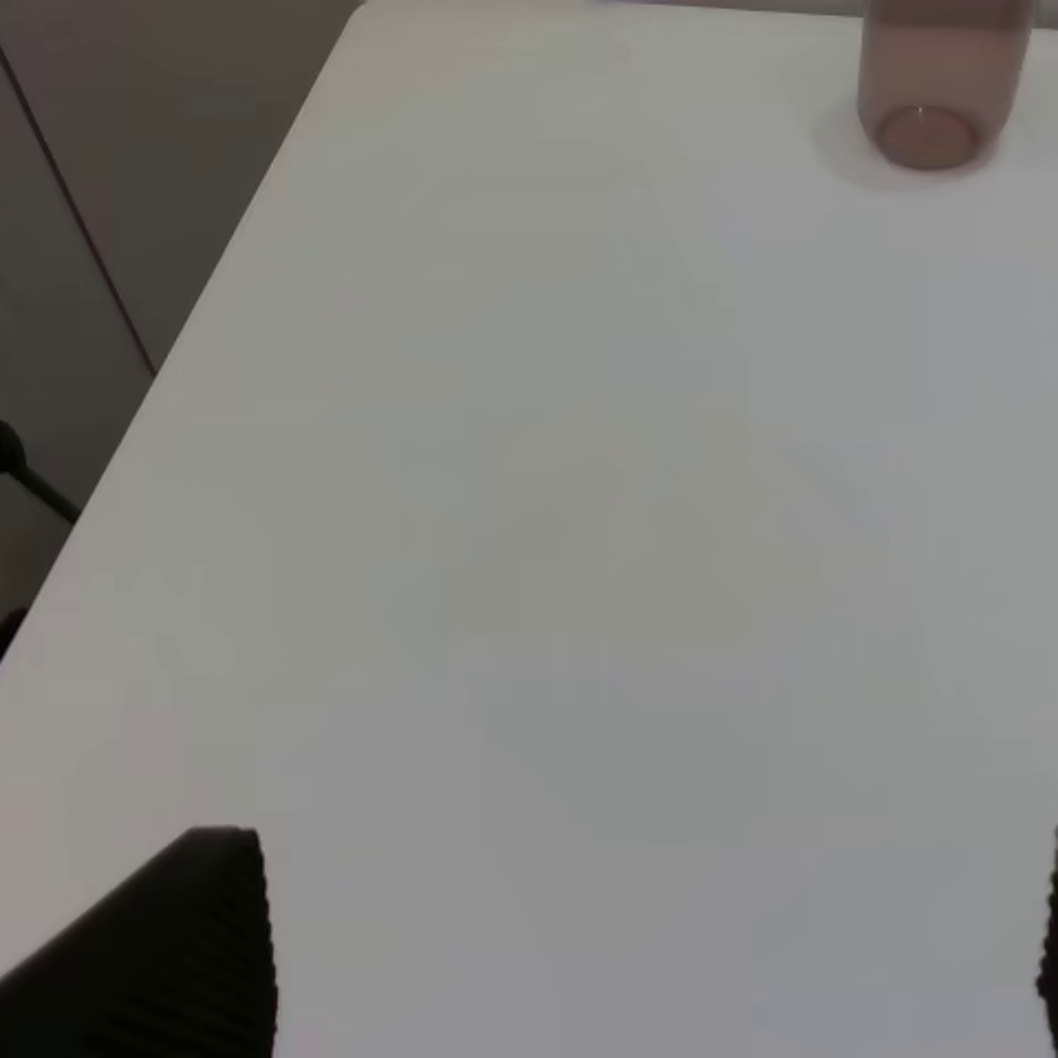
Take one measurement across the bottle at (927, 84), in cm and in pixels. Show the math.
Physical size ≈ 6.1 cm
Edges: (860, 84), (1017, 84)
Size in pixels = 1017 - 860 = 157 px
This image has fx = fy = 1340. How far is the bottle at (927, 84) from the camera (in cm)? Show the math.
Depth = focal length · physical size / size in pixels = 1340 · 6.1 / 157 = 52.1 cm
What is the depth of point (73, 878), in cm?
36.7
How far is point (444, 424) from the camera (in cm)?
47.2
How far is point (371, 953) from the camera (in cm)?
34.9
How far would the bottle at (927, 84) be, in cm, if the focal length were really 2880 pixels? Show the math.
Depth = focal length · physical size / size in pixels = 2880 · 6.1 / 157 = 111.9 cm
